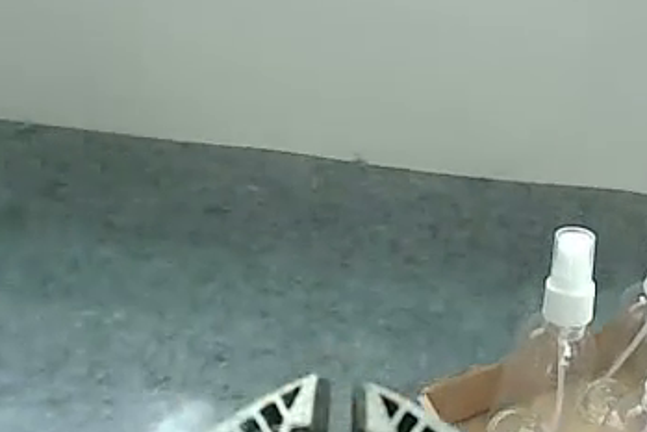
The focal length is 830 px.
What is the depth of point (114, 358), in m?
0.464
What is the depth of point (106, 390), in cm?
44.9
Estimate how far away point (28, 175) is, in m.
0.557
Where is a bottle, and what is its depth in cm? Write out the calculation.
Position in the image: (547, 369)
Endpoints: (522, 337), (592, 366)
Size in the image = sqrt((592 - 522)**2 + (366 - 337)**2) = 76 px
Actual size ~ 3.5 cm
Distance = focal length * actual size / size in the image = 830 * 3.5 / 76 = 38.2 cm
